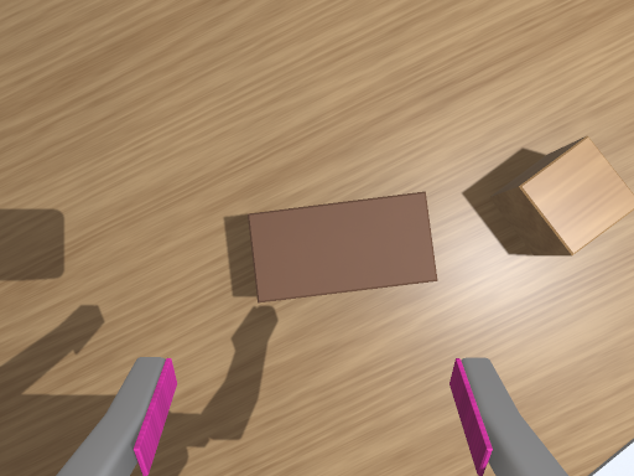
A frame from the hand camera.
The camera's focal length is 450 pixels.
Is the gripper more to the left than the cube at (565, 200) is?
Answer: Yes
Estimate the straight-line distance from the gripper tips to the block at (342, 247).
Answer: ~12.3 cm
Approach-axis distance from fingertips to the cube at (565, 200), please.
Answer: ~12.6 cm
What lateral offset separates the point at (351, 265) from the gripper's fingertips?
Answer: 2.0 cm to the right
